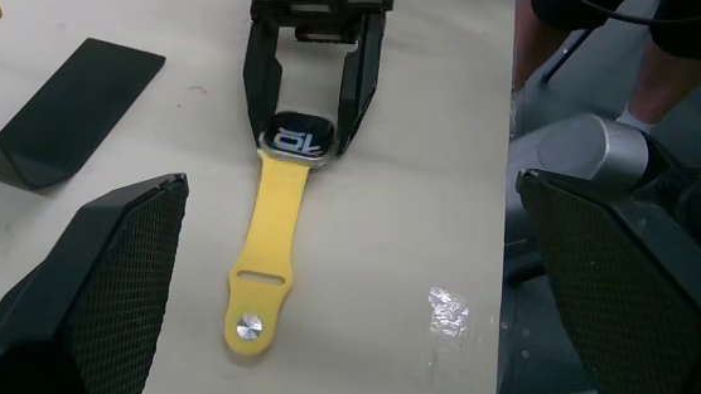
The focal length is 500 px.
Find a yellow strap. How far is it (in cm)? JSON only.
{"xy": [260, 278], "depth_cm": 22.1}
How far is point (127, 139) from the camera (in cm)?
27.5
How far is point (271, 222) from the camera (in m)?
0.237
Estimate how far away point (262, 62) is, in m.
0.270
